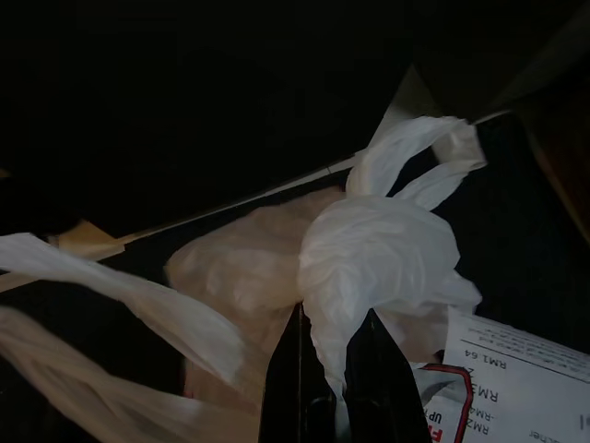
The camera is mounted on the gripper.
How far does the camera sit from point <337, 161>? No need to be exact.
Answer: about 31 inches
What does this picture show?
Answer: It shows a dark gripper at a crumpled white plastic bag in a dim, cluttered spot, with a printed paper nearby.
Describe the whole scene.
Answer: In a dimly lit scene, a dark two-fingered gripper reaches in from the bottom edge toward a crumpled white plastic bag with its handles sticking up. More pale plastic is bunched behind it, and long strips of white plastic stretch in from the left. At the lower right is a printed white paper with several RM amounts on it, beside a packet with red and black markings, and the surroundings are mostly black.
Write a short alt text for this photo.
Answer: A dark gripper at a crumpled white plastic bag in dim light.
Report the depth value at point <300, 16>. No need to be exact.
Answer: about 14 inches
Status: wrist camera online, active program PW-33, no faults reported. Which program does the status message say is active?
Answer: The active program is PW-33.
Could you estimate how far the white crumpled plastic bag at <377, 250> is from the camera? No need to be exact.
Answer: about 4 inches
